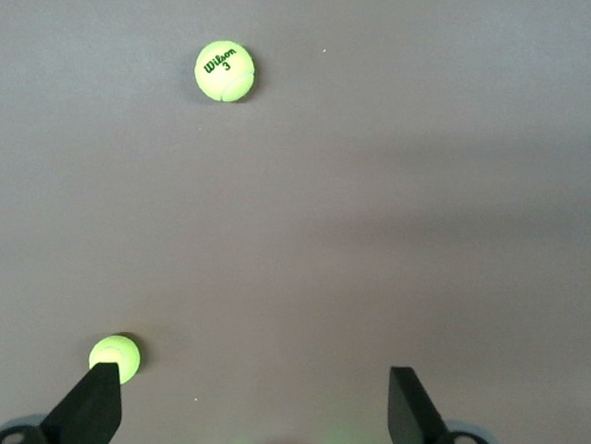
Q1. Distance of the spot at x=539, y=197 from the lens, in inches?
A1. Approximately 24.3 in

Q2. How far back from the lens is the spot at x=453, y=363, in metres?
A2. Approximately 0.680 m

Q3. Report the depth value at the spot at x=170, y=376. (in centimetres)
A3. Approximately 67.5 cm

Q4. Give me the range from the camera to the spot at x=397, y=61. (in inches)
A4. Approximately 22.3 in

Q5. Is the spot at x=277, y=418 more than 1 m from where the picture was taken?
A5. No

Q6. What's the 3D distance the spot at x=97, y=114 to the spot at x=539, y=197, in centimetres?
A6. Approximately 59.2 cm

